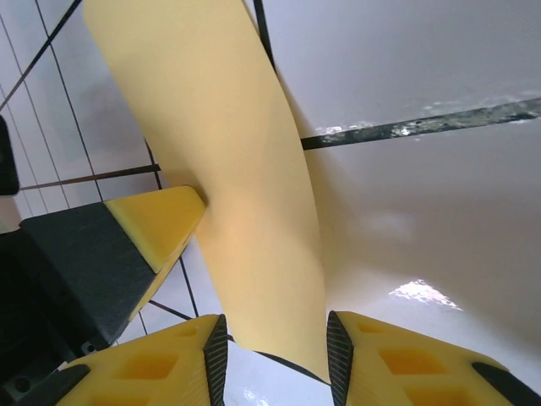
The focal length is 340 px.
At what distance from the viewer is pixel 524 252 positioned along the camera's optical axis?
78 mm

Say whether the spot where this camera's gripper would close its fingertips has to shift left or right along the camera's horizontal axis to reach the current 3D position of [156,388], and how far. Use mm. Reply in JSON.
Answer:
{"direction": "left", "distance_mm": 22}

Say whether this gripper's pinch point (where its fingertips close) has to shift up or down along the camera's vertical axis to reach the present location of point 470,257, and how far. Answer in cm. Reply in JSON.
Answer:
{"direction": "up", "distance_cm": 2.1}

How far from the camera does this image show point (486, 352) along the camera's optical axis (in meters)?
0.09

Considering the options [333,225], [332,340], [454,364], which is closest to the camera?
[454,364]

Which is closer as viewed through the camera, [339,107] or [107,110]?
[339,107]

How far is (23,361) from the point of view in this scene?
125 mm

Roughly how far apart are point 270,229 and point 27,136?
357 mm

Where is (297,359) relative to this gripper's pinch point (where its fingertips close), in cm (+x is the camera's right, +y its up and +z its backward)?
(1.0, -3.5, -5.9)

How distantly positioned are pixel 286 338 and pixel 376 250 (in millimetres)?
70

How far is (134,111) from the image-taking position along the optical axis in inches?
7.19

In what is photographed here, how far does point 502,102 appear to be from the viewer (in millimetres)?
73

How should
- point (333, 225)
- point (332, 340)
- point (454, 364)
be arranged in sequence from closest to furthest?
point (454, 364), point (332, 340), point (333, 225)

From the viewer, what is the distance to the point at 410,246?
0.321 ft

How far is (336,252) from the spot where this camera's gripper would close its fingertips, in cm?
3.7

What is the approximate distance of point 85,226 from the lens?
13.0 centimetres

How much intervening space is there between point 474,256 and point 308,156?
2.23 inches

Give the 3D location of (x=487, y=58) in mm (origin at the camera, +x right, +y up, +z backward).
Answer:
(47, 32, -72)

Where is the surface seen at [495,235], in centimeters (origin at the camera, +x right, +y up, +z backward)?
(5.6, -0.7, -8.1)

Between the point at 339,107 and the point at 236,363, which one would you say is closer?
the point at 339,107

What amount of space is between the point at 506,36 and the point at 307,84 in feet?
0.17

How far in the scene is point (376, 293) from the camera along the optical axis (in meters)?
0.11

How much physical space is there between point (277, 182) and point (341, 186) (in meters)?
0.03

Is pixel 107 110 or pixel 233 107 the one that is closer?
pixel 233 107

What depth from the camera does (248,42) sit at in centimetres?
11.5

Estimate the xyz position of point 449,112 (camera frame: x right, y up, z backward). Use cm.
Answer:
(4.3, 2.3, -8.0)
